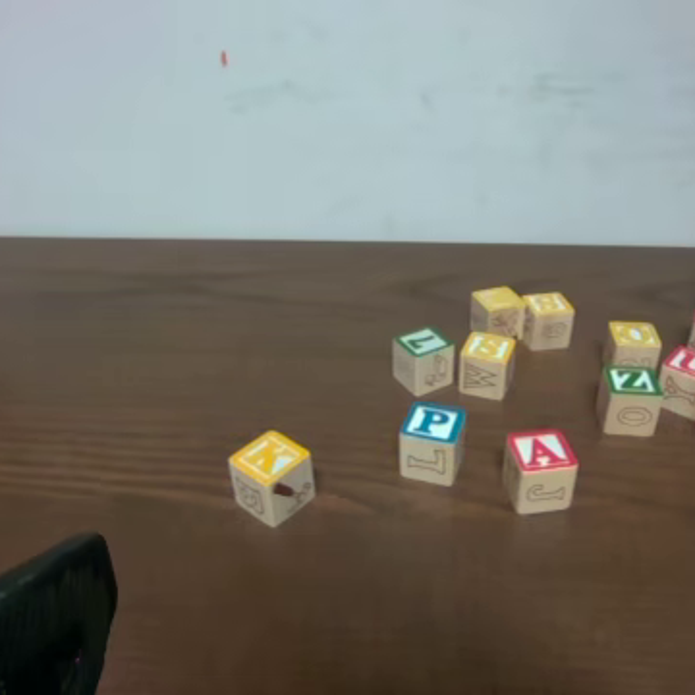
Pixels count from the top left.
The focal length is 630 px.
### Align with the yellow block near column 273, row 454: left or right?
Left.

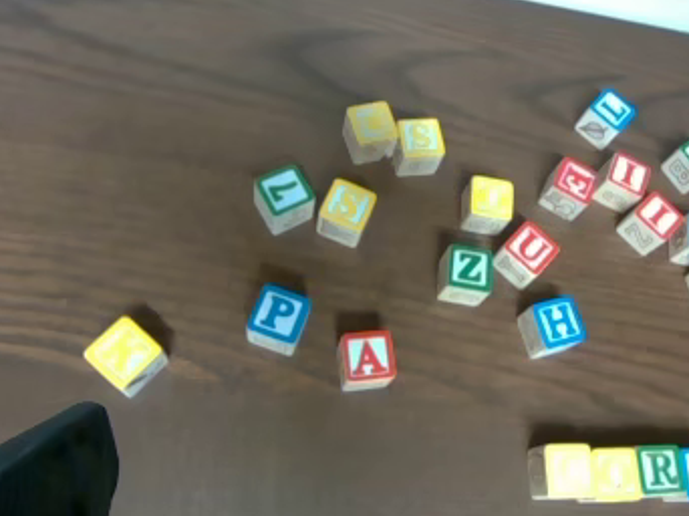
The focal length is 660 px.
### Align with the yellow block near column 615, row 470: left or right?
Right.

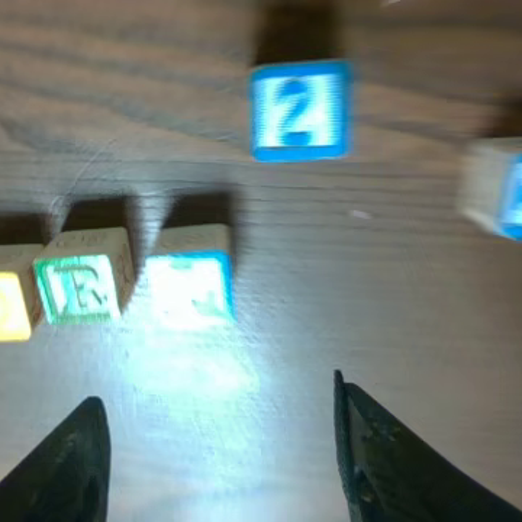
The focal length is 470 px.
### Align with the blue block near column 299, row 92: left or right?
Right.

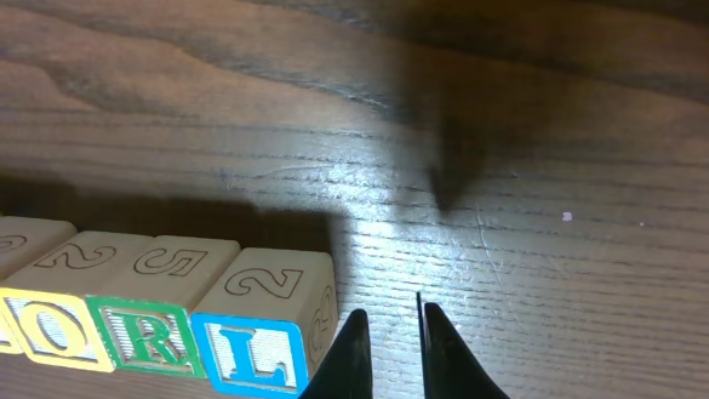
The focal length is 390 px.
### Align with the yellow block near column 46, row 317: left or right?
Left.

